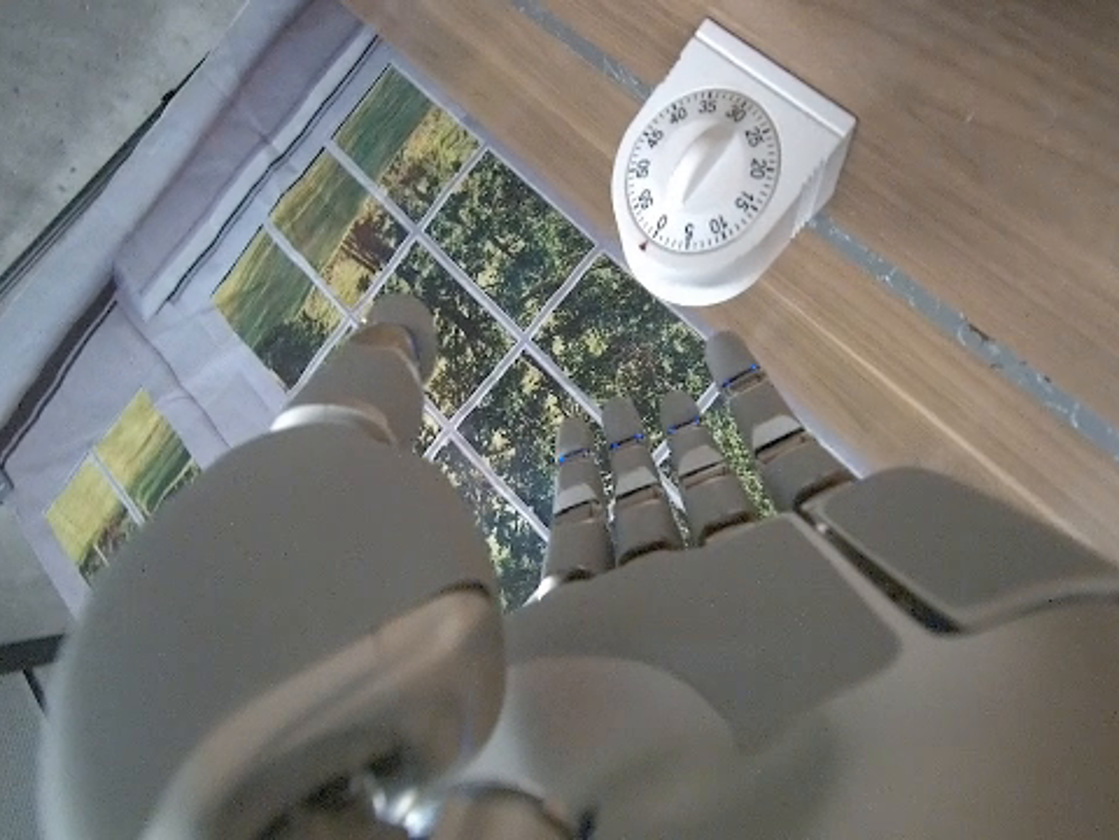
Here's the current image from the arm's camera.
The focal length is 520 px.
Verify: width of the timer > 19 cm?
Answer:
no
